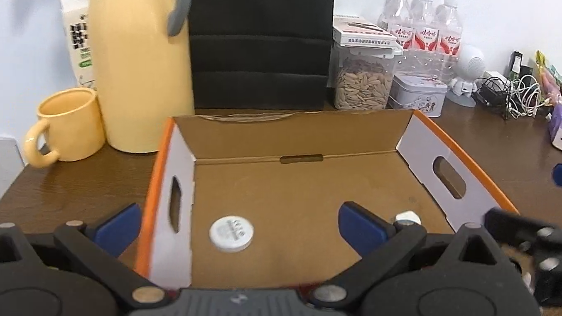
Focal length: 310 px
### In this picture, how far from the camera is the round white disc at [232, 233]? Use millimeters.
287 mm.

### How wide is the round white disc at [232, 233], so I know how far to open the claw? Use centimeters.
4.3 cm.

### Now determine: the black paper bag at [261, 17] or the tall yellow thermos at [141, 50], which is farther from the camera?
The black paper bag.

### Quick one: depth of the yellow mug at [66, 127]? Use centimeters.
37.4 cm.

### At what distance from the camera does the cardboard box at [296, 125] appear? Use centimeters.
38.0 cm.

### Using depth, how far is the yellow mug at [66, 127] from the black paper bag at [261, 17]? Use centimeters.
33.8 cm.

